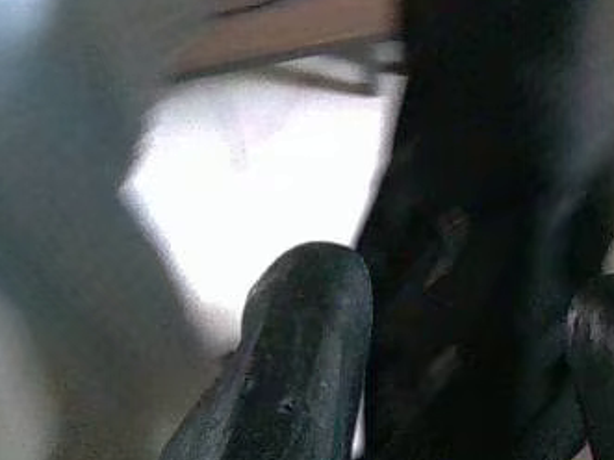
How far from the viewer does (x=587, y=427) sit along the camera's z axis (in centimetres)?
9.3

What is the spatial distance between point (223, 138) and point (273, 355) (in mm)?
813

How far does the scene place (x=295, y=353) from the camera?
72 millimetres

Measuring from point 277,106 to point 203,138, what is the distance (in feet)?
0.30

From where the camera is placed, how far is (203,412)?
68mm

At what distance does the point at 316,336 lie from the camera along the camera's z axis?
0.07 meters

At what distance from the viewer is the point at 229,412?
0.218 ft

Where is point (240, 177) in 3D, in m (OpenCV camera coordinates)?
(-0.072, -0.059, 0.852)

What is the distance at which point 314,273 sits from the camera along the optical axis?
0.08m

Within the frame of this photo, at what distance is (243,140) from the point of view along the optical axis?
86.6 centimetres

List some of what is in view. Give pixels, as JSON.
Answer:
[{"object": "black garment", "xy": [496, 149]}]

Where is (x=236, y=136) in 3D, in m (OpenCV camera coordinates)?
(-0.078, -0.106, 0.872)

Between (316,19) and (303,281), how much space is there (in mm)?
804

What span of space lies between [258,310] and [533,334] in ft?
0.18

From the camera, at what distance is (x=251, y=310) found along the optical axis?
0.08 metres
